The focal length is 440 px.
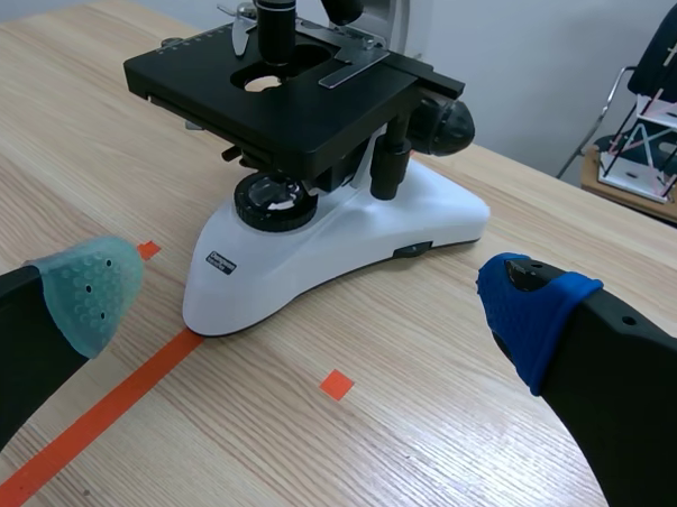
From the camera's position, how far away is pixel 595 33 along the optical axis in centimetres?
112.9

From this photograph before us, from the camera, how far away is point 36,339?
84mm

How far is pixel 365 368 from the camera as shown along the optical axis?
342 mm

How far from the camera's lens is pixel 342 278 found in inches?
15.85

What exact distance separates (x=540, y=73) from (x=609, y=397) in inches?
54.82

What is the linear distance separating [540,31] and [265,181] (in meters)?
1.170

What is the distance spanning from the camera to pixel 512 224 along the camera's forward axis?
478mm

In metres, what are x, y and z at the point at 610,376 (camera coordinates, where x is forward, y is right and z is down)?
(0.076, 0.048, 0.022)

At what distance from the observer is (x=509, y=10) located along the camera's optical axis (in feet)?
3.878

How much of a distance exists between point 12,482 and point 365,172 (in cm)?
32.5

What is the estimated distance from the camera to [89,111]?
550 mm

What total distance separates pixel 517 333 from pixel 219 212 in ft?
0.949

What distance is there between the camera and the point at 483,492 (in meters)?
0.287

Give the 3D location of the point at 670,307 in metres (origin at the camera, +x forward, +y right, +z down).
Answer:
(0.416, 0.321, 0.053)

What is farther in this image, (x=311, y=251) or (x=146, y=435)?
(x=311, y=251)

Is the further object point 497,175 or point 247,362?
point 497,175

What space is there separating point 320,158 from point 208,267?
15.0 centimetres

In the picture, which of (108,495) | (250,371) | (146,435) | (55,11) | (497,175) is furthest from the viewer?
(55,11)

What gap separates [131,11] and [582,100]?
1156mm

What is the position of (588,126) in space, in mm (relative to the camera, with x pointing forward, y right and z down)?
(1268, 732, -373)

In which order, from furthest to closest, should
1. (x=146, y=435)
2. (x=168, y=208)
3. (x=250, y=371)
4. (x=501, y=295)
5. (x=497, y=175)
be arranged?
(x=497, y=175) > (x=168, y=208) > (x=250, y=371) > (x=146, y=435) > (x=501, y=295)

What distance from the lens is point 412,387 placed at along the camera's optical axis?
33.5 cm

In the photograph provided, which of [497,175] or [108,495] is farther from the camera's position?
[497,175]
